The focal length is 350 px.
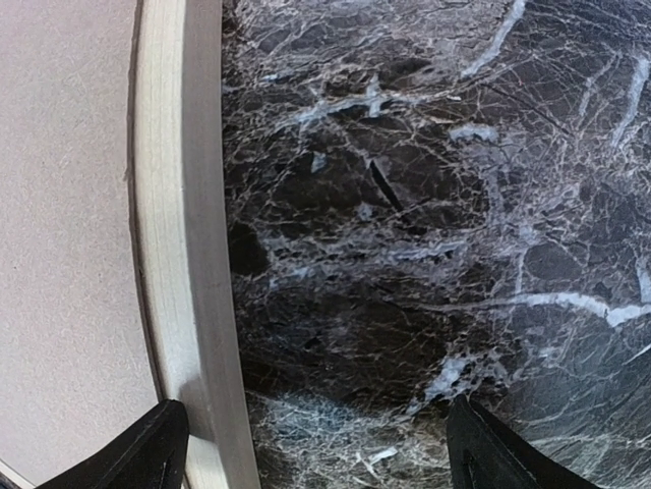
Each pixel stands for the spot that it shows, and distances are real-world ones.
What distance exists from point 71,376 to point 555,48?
0.218 m

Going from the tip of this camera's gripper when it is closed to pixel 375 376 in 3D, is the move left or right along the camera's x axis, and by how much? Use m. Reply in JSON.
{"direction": "right", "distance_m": 0.019}

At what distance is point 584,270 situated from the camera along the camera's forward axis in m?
0.089

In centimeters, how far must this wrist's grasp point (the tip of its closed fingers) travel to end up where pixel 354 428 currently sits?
2.5

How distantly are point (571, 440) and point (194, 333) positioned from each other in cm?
14.0

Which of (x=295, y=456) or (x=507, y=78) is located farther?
(x=295, y=456)

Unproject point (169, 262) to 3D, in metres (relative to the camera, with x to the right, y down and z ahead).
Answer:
(-0.042, 0.005, 0.093)

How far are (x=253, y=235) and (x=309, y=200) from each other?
0.070 ft

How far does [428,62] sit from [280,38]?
0.049m

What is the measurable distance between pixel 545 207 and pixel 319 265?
0.073 m

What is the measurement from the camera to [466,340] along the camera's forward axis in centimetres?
9.9

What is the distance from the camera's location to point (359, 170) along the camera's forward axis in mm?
101

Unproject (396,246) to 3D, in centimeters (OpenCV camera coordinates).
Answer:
(2.4, 0.0, 10.1)

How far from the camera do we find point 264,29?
102 mm

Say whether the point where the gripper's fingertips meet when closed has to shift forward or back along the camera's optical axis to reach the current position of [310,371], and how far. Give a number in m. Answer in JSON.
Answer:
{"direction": "forward", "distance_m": 0.018}

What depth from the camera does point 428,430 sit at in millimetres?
105

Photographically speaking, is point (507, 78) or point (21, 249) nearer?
point (507, 78)

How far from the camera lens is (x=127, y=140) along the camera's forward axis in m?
0.101

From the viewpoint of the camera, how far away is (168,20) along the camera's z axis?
9.2 cm

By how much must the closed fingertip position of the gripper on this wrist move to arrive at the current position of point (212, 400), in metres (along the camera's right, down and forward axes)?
(-0.032, -0.005, 0.001)

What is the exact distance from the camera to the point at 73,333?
0.111m

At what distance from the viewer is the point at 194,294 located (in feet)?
0.303

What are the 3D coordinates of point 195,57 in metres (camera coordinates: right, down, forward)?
(-0.038, -0.059, 0.094)

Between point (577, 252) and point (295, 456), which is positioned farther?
point (295, 456)

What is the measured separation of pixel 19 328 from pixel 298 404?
12.9 cm
